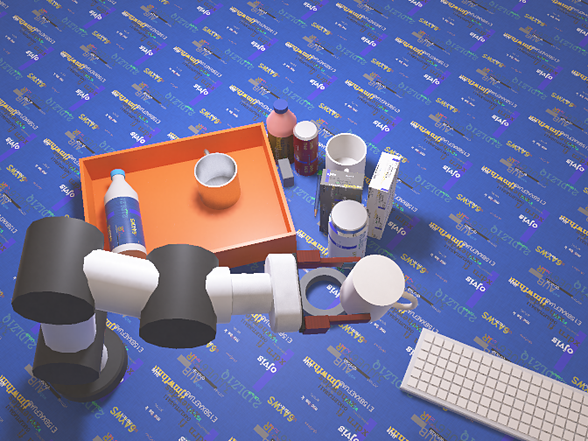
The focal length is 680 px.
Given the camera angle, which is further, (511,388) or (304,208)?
(304,208)

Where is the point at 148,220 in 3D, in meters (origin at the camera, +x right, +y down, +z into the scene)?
(-0.310, -0.001, 1.458)

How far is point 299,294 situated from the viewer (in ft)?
3.310

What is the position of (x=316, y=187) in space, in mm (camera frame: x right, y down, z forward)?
(49, -72, 1497)

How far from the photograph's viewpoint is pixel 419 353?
1.267m

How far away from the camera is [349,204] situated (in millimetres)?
1293

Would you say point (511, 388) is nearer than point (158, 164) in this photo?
Yes

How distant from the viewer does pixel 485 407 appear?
121.1 cm

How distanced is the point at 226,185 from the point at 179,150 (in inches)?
6.76

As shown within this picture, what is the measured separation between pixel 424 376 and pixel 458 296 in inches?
7.59

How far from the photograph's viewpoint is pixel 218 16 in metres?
1.802

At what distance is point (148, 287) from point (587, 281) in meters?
0.896

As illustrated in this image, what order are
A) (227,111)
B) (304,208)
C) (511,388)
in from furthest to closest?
(227,111), (304,208), (511,388)

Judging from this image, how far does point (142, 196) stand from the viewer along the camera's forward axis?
1.492 m

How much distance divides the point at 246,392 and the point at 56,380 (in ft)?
1.083

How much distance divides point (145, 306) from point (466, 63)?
3.629 feet

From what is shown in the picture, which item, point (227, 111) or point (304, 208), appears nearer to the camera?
point (304, 208)

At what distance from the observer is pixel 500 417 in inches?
47.14

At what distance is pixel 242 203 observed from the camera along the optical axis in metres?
1.476

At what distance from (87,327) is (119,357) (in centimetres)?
18.6

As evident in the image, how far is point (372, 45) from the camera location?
1.732 m

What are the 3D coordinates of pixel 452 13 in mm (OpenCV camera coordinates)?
(423, -552, 1792)

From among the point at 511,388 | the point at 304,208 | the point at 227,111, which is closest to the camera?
the point at 511,388
